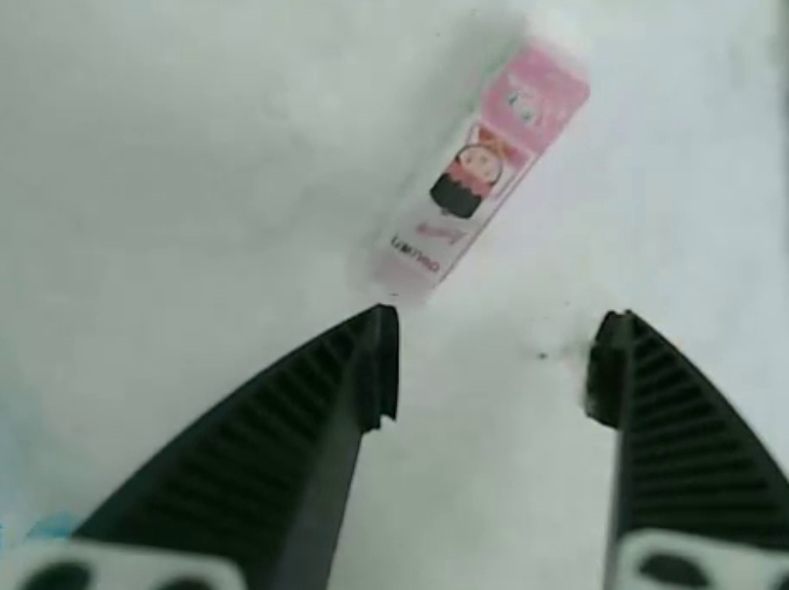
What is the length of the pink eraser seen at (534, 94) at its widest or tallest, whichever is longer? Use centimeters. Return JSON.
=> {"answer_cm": 7.0}
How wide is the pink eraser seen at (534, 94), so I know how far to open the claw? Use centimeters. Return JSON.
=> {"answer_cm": 1.7}
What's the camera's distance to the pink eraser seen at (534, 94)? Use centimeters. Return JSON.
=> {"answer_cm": 16.5}
